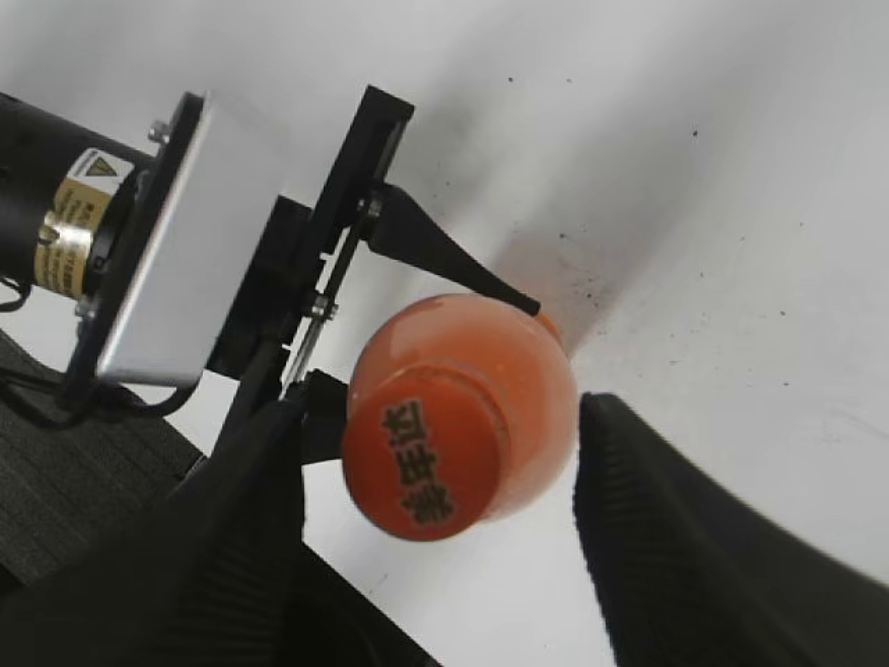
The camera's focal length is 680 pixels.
> Reading the picture downward from its upper edge, which comes last, the orange cap located at (424, 443) or the label located at (81, 200)?
The orange cap
> When painting this scene from back to front, would the label located at (81, 200) be painted after the orange cap located at (424, 443)?
No
> One person says the orange cap located at (424, 443) is left of the label located at (81, 200) in the camera view; another says right. Which word did the correct person use: left or right?
Right
> Assuming the label located at (81, 200) and the orange cap located at (424, 443) were identical in real size, which would cover fewer pixels, the label located at (81, 200) or the orange cap located at (424, 443)?
The label
> Which sits closer to the frame's left border: the label located at (81, 200) or the orange cap located at (424, 443)?
The label
